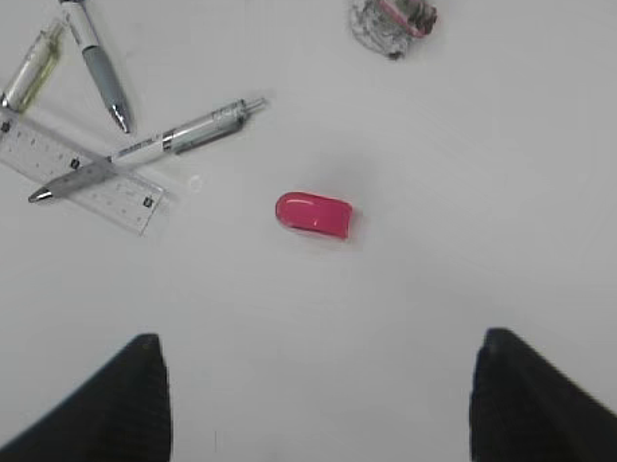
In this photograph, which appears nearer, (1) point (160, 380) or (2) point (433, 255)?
(1) point (160, 380)

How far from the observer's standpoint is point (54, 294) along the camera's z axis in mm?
391

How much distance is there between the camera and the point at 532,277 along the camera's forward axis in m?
0.344

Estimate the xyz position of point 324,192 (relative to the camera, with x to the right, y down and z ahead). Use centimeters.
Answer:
(0.9, -2.2, 36.9)

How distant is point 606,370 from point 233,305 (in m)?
0.198

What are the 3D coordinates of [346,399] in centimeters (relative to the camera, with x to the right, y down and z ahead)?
(2.0, 9.0, 35.6)

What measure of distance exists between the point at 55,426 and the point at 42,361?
0.329 metres

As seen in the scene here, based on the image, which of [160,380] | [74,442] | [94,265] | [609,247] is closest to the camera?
[74,442]

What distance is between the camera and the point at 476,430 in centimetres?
11.7

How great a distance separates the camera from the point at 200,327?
37.4 cm

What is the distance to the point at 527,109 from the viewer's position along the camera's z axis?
35.3 centimetres

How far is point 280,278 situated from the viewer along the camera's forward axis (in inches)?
14.50

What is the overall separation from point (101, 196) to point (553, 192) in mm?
250

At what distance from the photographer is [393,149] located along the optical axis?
1.194ft

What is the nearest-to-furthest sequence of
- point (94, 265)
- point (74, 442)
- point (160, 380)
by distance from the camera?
point (74, 442) < point (160, 380) < point (94, 265)

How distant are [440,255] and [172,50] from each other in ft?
0.650

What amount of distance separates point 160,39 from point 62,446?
349 millimetres

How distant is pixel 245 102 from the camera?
376 mm

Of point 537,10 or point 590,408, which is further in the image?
point 537,10

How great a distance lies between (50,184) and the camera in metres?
0.387

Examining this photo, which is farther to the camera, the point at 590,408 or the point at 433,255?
the point at 433,255

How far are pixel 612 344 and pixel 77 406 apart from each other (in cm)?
30.7

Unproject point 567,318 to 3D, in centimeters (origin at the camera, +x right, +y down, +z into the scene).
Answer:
(13.3, 4.5, 33.9)
